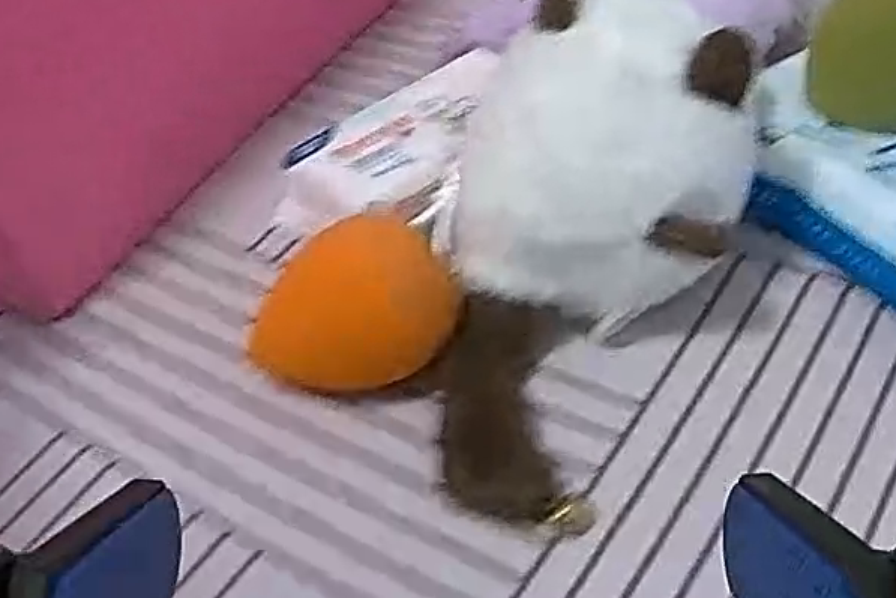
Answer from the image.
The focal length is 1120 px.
Operator: Considering only horizontal position, should the green sponge located at column 880, row 41 be moved right or left to be centred in the frame?
Robot: left
Operator: Judging by the image, which way, down or up, should the orange sponge located at column 363, row 305 go to reach the green sponge located at column 880, row 41?
Robot: up
Operator: Considering only width, is the orange sponge located at column 363, row 305 too wide to pass between fingers opened to 0.07 m? True or false?
Robot: false
